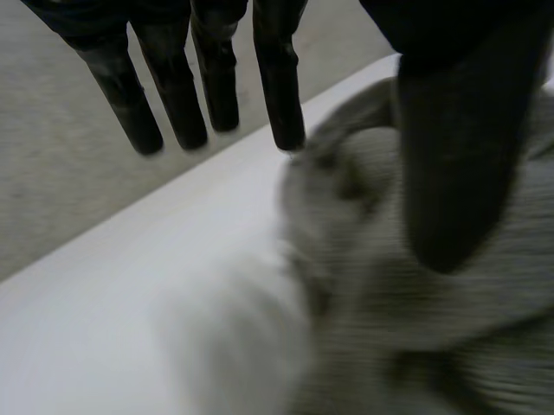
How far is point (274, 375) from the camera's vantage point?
0.830ft

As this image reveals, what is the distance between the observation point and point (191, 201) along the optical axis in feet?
1.703

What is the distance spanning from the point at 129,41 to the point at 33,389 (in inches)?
19.72

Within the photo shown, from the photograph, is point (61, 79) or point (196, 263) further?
point (61, 79)

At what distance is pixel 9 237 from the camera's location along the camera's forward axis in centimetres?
50.7

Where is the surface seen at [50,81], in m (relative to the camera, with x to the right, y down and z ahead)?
(-0.337, -0.191, 0.499)

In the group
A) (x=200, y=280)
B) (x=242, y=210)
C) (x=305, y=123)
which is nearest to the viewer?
(x=200, y=280)

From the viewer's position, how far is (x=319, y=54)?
2.519 feet

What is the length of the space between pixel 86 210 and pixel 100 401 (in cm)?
37.4

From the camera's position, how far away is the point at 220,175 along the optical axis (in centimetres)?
57.5

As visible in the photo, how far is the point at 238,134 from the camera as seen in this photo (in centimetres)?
68.6

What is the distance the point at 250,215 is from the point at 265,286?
12.8 centimetres

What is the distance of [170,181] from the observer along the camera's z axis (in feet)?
2.042

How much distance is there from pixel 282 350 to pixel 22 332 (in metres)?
0.298

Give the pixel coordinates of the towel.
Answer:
(389, 338)

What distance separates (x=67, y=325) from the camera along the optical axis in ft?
1.155

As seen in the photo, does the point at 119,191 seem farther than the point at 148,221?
Yes

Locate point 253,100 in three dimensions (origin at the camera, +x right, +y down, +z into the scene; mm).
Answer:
(-50, -225, 693)
